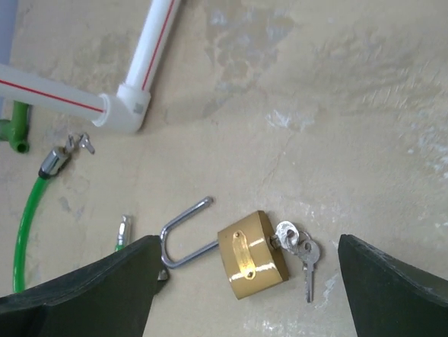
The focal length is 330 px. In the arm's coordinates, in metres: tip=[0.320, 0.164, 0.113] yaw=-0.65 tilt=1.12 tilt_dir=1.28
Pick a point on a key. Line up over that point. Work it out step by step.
Key: at (309, 249)
Where the gripper would land: (336, 247)
Gap right in the picture ~ -0.019 m
Gap up in the picture ~ -0.002 m
Picture right, in the arm's axes = (cos(yaw), sin(yaw)) = (cos(-0.65), sin(-0.65)) = (0.796, -0.605)
Picture up, in the arm's axes = (-sin(yaw), cos(yaw)) = (0.605, 0.796)
Move = gap right * picture right + gap up * picture up = -0.019 * (0.796, -0.605) + (-0.002) * (0.605, 0.796) = (-0.016, 0.010) m
Target = tip + move = (0.320, 0.164) + (-0.016, 0.010) = (0.304, 0.174) m
Length of the move = sqrt((-0.016)**2 + 0.010**2) = 0.019 m
Lined up before the move (within 0.02 m)? 0.019 < 0.02, so yes
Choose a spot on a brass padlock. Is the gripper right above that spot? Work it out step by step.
Brass padlock: at (256, 270)
Where the gripper would land: (336, 247)
Gap right in the picture ~ -0.056 m
Gap up in the picture ~ -0.016 m
Picture right, in the arm's axes = (cos(yaw), sin(yaw)) = (cos(-0.65), sin(-0.65)) = (0.796, -0.605)
Picture up, in the arm's axes = (-sin(yaw), cos(yaw)) = (0.605, 0.796)
Move = gap right * picture right + gap up * picture up = -0.056 * (0.796, -0.605) + (-0.016) * (0.605, 0.796) = (-0.054, 0.021) m
Target = tip + move = (0.320, 0.164) + (-0.054, 0.021) = (0.266, 0.185) m
Length of the move = sqrt((-0.054)**2 + 0.021**2) = 0.058 m
Lined up (within 0.02 m)? 0.058 >= 0.02, so no
